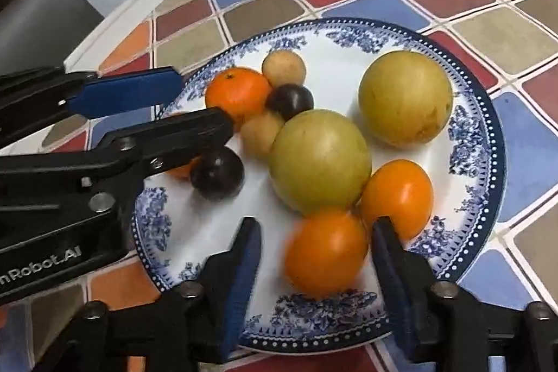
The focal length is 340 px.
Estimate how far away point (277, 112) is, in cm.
18.5
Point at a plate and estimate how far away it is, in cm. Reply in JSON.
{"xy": [176, 226], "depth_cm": 16.7}
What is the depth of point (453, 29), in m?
0.230
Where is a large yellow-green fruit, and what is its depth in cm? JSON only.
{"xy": [318, 157], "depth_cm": 13.8}
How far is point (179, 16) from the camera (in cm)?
33.7
